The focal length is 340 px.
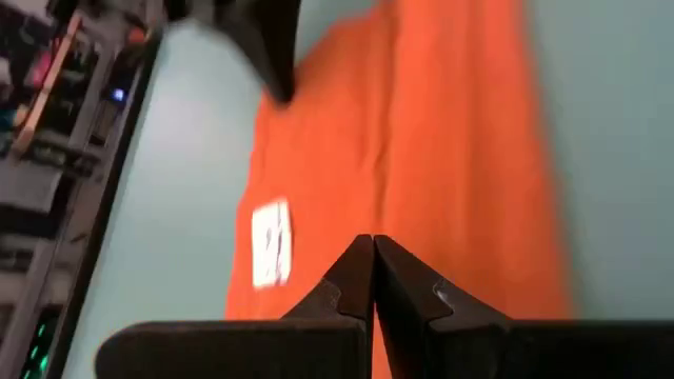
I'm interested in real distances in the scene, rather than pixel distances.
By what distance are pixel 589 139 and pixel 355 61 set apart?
0.157m

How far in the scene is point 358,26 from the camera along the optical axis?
252mm

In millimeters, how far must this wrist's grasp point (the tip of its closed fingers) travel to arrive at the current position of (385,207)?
79

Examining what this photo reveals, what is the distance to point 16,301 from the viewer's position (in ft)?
8.410

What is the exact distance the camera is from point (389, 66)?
0.221 m

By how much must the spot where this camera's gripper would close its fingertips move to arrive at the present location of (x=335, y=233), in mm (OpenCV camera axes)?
(-13, 6, 97)

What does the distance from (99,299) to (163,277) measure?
16.3cm

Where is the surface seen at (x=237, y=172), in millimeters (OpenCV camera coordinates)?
(-94, -18, 313)

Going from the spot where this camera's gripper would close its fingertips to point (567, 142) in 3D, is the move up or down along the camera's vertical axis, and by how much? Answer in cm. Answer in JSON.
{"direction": "up", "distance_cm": 4.0}

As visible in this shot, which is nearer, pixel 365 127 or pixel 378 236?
pixel 378 236

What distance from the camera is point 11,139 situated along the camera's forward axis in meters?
2.747

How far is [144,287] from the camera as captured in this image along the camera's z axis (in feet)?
1.161

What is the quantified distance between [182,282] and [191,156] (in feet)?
0.497

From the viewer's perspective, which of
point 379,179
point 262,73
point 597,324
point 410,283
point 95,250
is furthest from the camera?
point 95,250

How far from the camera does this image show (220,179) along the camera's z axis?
32.9 centimetres

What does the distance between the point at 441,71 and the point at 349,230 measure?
10.4 centimetres

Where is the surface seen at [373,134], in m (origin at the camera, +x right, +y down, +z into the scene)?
(0.021, -0.036, 0.211)

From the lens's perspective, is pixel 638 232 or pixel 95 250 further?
pixel 95 250

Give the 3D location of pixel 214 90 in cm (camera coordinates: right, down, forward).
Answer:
(-15.2, -12.4, 41.1)

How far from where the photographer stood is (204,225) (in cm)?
31.8

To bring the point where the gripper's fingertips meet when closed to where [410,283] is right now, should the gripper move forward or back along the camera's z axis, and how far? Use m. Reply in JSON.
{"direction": "back", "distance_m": 0.037}

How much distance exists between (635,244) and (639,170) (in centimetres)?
2.8

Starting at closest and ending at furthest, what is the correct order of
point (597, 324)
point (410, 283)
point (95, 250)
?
point (597, 324), point (410, 283), point (95, 250)

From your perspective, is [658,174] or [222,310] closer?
[658,174]

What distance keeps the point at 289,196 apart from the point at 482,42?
155 mm

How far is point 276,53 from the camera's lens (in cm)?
26.1

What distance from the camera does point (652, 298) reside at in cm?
10.9
